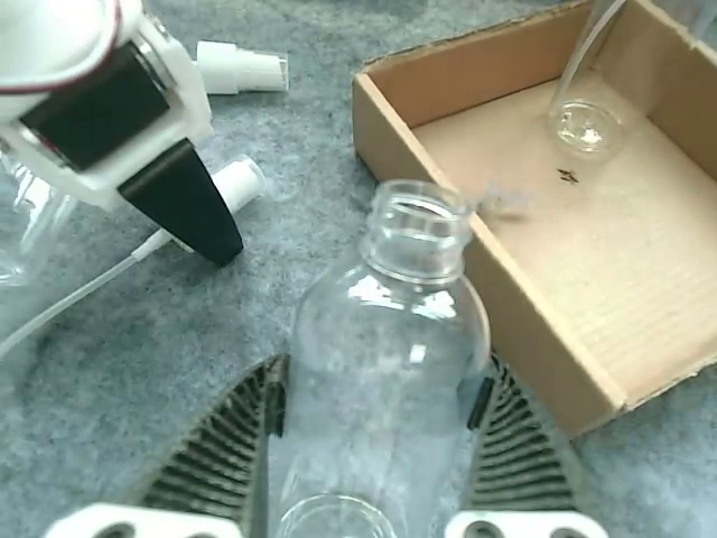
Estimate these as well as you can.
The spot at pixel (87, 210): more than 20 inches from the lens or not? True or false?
false

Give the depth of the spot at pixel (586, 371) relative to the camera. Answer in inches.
5.6

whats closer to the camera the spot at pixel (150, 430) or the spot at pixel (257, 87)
spot at pixel (150, 430)

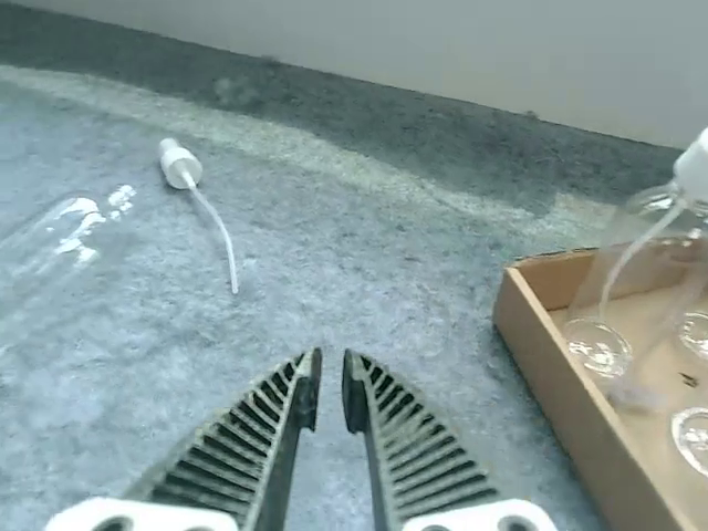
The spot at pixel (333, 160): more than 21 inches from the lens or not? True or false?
false

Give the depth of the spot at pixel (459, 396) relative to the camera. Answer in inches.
9.3

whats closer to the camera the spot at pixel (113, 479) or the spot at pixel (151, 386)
spot at pixel (113, 479)

